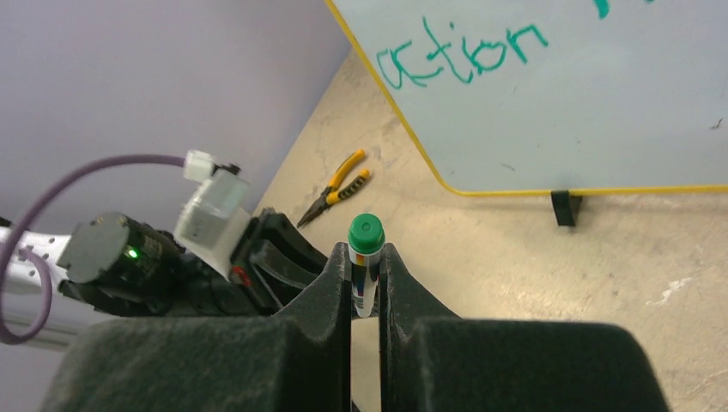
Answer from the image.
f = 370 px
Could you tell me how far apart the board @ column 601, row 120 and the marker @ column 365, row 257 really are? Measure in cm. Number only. 20.1
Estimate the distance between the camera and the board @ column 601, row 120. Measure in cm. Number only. 23.5
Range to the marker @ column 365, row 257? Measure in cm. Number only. 12.0
